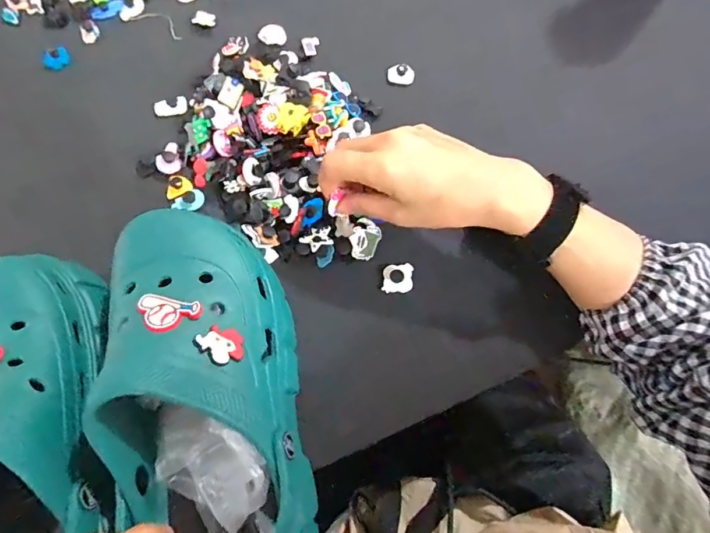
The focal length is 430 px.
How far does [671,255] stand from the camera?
313mm

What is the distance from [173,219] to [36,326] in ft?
0.349

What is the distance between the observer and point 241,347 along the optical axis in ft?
0.835

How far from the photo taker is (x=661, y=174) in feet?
2.558

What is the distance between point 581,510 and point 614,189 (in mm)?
682

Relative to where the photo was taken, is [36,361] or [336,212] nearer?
[36,361]

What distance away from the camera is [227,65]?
1.347 ft

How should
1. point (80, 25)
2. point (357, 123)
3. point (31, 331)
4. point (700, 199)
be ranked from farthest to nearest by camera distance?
point (700, 199) → point (80, 25) → point (357, 123) → point (31, 331)

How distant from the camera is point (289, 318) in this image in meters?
0.321

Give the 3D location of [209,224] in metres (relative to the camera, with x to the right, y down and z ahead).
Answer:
(-0.104, -0.030, 0.301)

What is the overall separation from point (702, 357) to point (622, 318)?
2.22 inches

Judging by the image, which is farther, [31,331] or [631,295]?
[631,295]

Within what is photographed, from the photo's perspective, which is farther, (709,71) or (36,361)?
(709,71)

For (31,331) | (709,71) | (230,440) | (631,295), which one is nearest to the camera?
(230,440)

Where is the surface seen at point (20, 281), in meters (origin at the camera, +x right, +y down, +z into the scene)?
(-0.222, 0.010, 0.276)

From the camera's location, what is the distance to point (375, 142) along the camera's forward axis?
29.9cm

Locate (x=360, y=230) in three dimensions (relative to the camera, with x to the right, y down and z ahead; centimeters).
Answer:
(0.4, -3.1, 36.0)

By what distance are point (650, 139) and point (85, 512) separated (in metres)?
0.919

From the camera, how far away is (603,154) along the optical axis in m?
0.861

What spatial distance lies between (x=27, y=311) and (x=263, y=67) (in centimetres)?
31.1

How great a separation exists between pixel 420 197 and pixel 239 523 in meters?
0.221

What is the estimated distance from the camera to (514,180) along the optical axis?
297 mm

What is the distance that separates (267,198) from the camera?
0.379 metres
